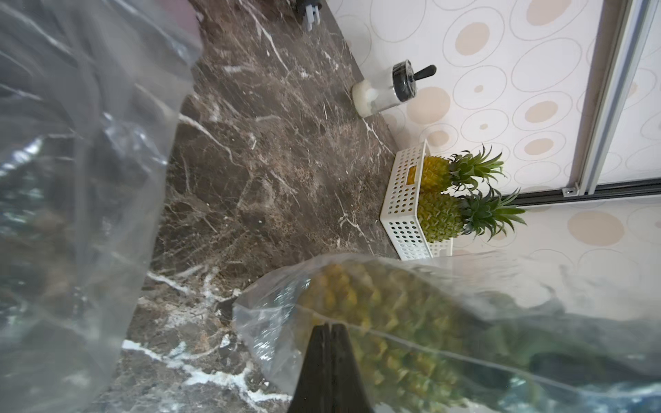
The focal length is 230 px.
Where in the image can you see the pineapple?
(393, 322)

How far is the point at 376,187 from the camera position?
0.519 meters

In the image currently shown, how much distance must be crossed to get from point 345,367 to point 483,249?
881 mm

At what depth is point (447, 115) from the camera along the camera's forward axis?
23.91 inches

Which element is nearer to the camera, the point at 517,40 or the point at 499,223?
the point at 517,40

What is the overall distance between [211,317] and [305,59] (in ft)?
1.124

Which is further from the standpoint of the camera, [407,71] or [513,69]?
[513,69]

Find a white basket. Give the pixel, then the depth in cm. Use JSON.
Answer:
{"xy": [400, 214], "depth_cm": 47.5}

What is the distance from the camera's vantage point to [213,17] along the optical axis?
23.3cm

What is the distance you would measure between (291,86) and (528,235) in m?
0.830

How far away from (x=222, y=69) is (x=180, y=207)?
0.458 ft

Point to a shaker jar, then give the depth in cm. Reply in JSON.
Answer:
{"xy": [386, 93], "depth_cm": 42.8}

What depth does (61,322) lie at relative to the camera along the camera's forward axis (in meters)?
0.134

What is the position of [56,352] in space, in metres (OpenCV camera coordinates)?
(-0.155, 0.078, 0.132)

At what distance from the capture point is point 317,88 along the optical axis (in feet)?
1.210

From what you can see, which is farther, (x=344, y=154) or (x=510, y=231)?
(x=510, y=231)

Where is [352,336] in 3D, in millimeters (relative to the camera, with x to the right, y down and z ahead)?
(16, 81, 153)

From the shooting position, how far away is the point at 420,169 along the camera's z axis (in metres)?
0.517

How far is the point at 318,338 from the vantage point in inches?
3.31

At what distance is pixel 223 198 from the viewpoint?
22.3 centimetres
